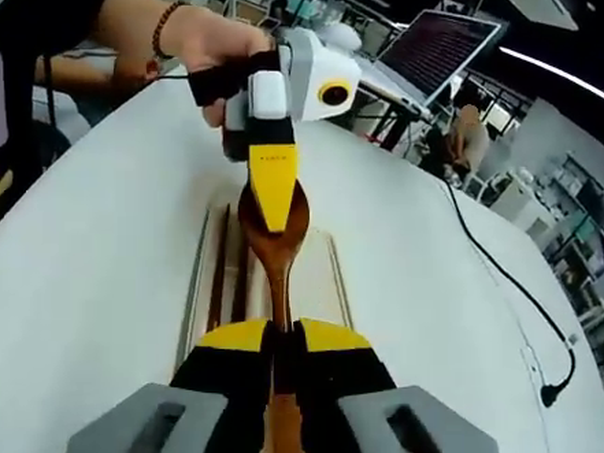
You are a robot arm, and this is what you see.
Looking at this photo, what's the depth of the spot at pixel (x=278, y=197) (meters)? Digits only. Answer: 0.145
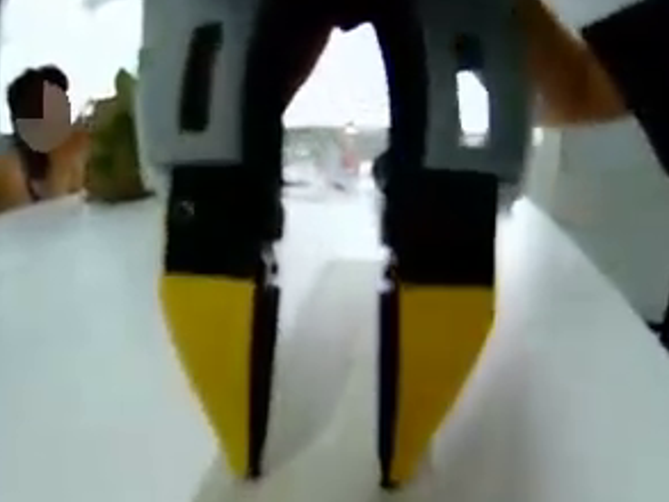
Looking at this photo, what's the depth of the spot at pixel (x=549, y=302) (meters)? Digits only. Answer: 0.328
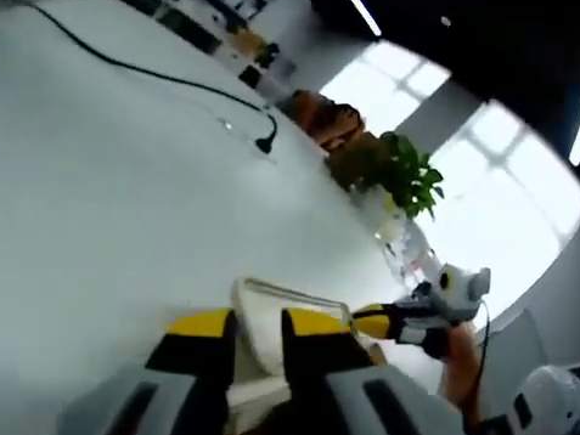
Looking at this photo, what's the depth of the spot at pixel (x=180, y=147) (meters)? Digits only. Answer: 0.258
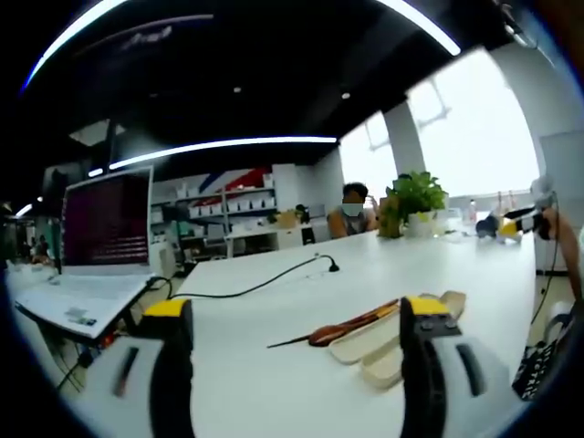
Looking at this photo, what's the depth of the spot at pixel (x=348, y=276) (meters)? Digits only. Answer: 0.548
